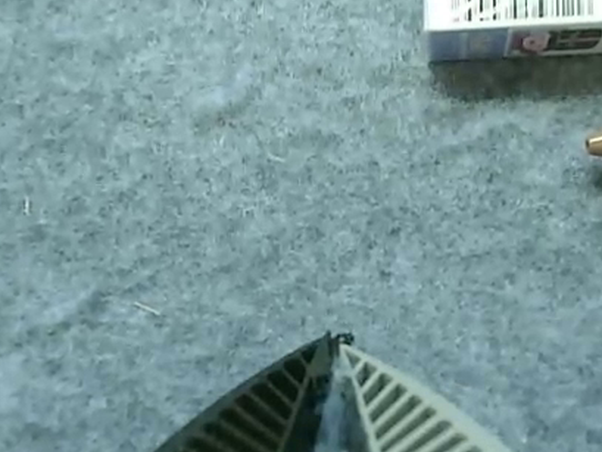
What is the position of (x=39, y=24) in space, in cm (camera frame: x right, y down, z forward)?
(-6.4, -5.0, 17.4)

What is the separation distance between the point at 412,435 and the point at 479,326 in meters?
0.04

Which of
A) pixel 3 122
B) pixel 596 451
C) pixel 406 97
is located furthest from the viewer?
pixel 3 122

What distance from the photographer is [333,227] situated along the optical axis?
0.479ft

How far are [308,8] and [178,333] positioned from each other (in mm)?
80

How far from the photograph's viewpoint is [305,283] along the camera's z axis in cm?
14.5

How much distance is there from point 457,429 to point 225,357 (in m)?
0.06

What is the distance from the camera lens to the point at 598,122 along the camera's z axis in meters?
0.14

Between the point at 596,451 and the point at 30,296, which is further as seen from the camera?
the point at 30,296

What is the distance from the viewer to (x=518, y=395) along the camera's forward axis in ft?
0.43

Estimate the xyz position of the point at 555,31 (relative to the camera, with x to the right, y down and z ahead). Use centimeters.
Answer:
(5.0, -3.9, 13.0)

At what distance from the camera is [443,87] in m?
0.15

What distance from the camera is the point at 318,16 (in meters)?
0.16

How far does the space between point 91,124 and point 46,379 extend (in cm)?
6.0

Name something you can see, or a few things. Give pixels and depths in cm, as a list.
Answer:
- eraser box (576, 0): 12.6 cm

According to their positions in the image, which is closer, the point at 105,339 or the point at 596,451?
the point at 596,451

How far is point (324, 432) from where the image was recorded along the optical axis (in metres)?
0.13

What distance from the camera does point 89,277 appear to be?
0.519 feet
